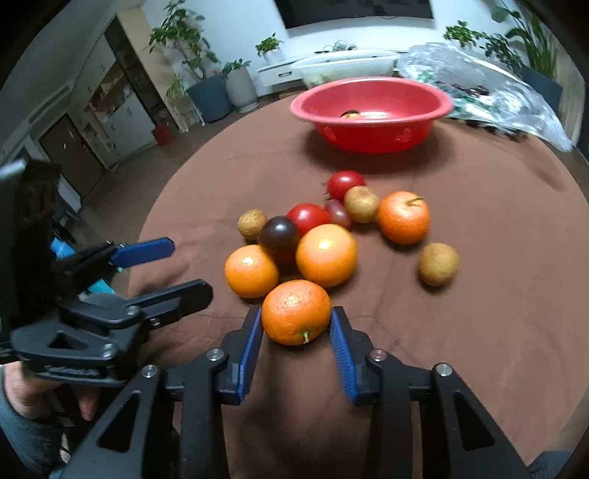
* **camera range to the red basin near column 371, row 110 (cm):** 27.0
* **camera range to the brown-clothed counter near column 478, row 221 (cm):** 13.8
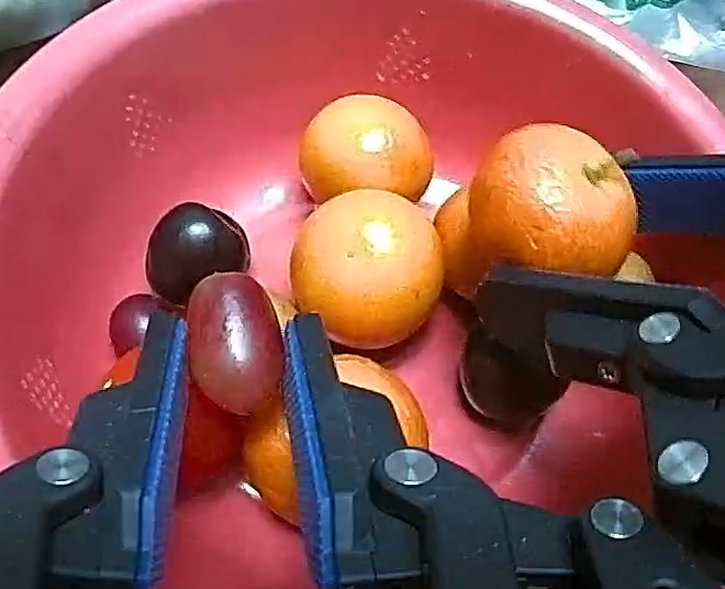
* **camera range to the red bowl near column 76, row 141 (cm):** 14.7
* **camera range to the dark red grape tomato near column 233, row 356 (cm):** 11.8
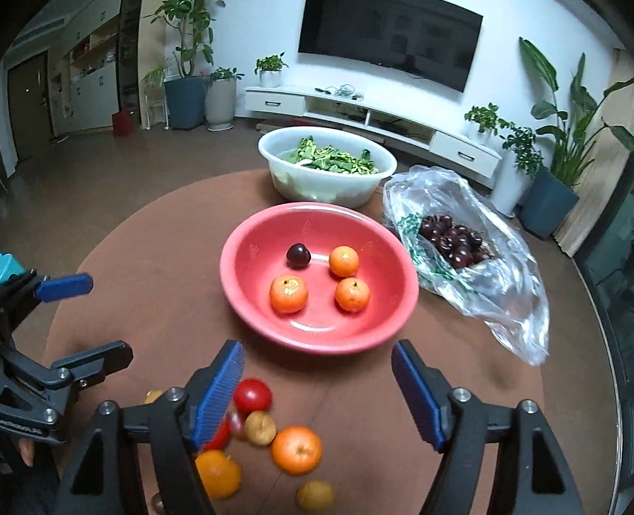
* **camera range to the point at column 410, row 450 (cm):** 16.9
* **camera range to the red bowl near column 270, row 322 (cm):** 19.0
